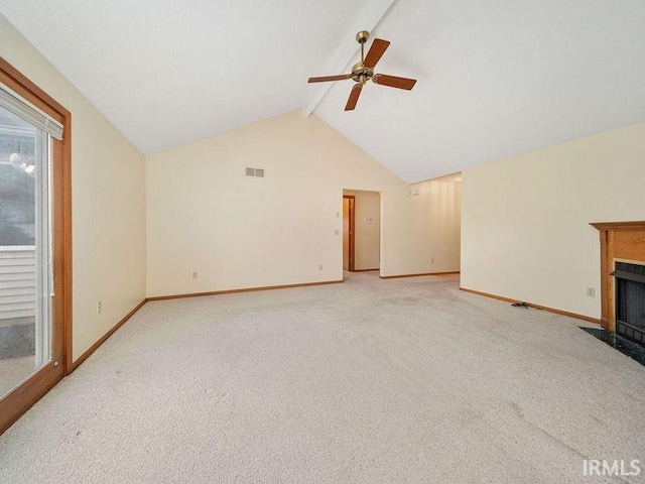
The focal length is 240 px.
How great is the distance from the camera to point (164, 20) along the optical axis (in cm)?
166

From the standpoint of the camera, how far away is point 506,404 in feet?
4.78

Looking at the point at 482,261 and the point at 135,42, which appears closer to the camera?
the point at 135,42

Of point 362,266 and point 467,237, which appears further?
point 362,266

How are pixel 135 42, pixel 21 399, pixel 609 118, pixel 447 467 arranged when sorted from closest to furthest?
pixel 447 467, pixel 21 399, pixel 135 42, pixel 609 118

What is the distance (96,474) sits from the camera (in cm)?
102

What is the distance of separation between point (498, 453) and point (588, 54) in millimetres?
3167

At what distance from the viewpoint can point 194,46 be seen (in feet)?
6.51

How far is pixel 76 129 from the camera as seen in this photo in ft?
6.19

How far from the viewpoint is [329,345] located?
226cm

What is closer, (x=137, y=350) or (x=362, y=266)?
(x=137, y=350)

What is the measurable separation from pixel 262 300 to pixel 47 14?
331 centimetres

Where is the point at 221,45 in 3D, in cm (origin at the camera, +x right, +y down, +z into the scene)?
(-90, -173, 211)

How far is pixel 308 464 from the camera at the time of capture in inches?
42.3

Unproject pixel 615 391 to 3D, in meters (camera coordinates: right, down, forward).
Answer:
(1.94, 0.99, 1.58)

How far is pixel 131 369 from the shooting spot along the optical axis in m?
1.84

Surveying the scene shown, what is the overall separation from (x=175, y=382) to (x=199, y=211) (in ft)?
9.56

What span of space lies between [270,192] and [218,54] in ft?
7.72

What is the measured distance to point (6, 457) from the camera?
1093 mm

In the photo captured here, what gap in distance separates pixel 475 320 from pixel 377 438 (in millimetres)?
2329

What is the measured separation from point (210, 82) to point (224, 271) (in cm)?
279

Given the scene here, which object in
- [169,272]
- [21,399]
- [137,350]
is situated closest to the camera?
[21,399]

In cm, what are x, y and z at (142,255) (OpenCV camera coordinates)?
(-266, 20, 353)
